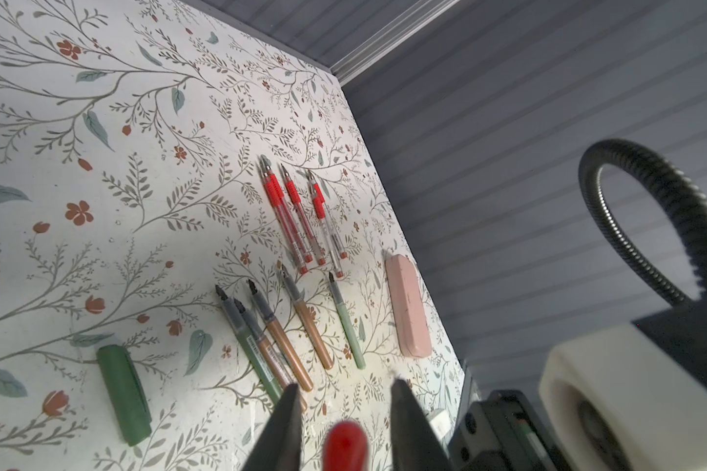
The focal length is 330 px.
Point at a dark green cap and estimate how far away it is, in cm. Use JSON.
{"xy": [124, 392], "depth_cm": 20.0}
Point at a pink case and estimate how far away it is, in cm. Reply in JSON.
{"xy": [407, 306], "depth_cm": 55.3}
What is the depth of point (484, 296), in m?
0.755
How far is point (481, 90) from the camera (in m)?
0.707
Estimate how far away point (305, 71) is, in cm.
63.5
